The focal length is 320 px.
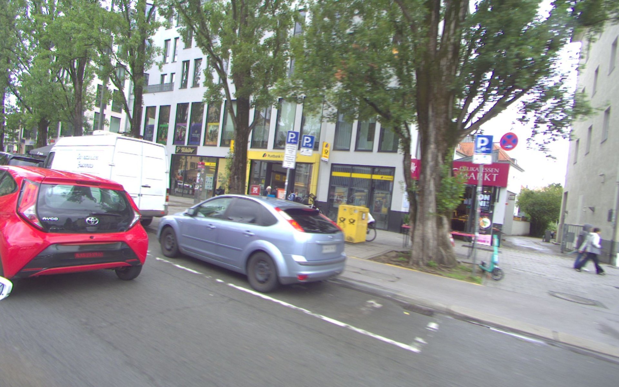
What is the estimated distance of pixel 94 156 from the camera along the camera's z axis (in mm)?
8710

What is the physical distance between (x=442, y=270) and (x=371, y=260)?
6.03ft

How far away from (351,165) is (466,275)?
12.1 meters

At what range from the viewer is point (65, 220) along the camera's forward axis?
141 inches

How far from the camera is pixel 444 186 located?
8676 millimetres

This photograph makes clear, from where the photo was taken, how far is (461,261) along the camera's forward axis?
914cm

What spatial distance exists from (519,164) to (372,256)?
224 ft

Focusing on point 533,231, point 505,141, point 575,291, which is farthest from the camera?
point 533,231

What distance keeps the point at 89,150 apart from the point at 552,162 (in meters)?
12.1

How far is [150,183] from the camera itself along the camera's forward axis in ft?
30.2

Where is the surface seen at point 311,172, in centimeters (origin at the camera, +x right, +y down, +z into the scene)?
(6, -208, 2337)

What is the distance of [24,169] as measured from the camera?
1218cm

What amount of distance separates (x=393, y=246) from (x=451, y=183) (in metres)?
3.88

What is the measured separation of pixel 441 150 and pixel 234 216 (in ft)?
19.3

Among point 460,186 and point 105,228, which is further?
point 460,186

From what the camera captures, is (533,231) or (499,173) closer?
(499,173)

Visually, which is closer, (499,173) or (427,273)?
(427,273)

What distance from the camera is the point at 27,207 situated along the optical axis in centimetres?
351

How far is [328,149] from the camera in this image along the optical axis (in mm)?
19766

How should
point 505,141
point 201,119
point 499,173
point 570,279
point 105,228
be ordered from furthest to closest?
point 201,119, point 499,173, point 570,279, point 505,141, point 105,228

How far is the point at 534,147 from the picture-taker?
8.32 m

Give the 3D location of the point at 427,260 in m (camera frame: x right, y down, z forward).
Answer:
(3.18, 1.52, 8.64)

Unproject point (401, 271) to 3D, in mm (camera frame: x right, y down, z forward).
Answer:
(2174, 1598, 7644)
